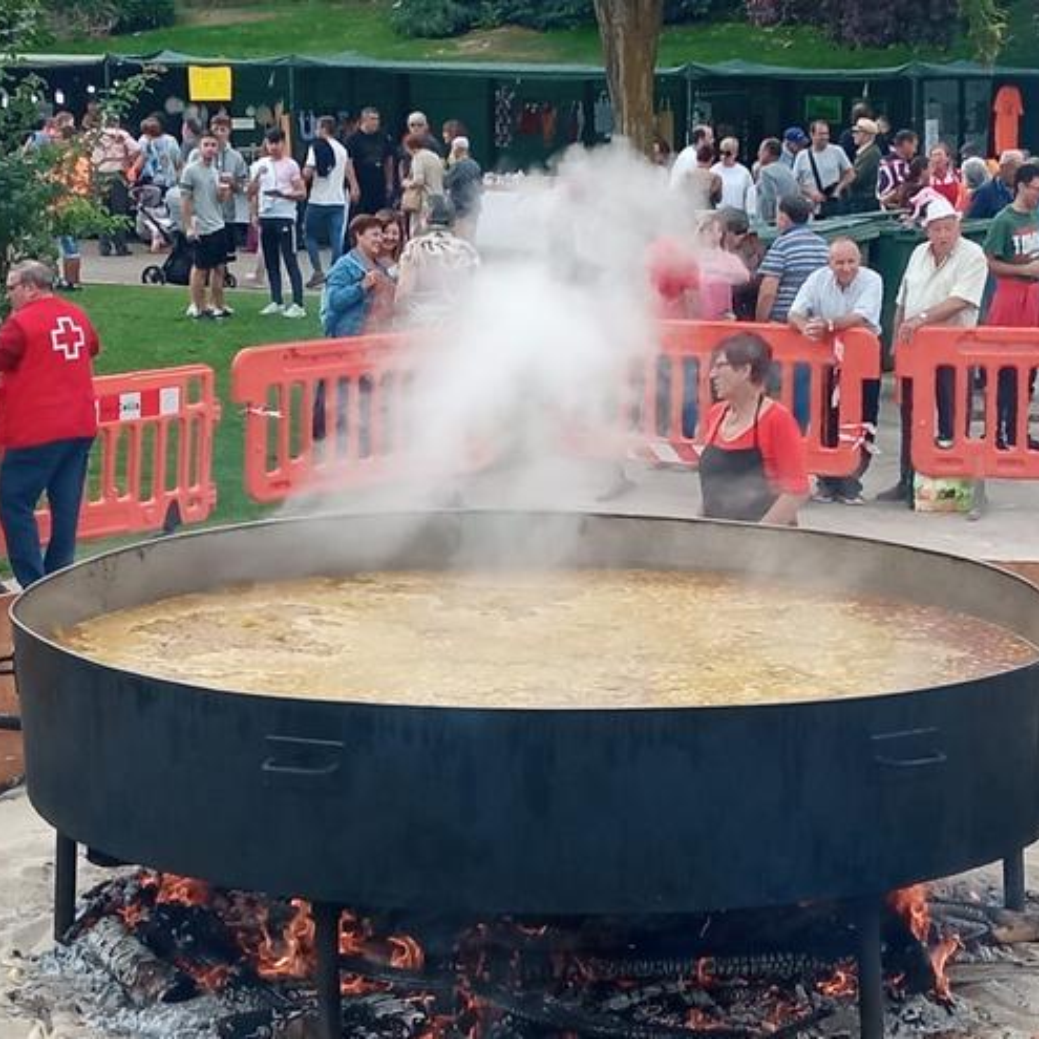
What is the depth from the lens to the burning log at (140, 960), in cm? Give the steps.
Edges: (90, 926), (184, 1002)
Real size parallel to the image plane ≈ 35.6 cm
Size in pixels = √((184 - 90)² + (1002 - 926)²) = 121 px
Focal length ≈ 2440 px
Depth = focal length · real size / size in pixels = 2440 · 35.6 / 121 = 717.9 cm
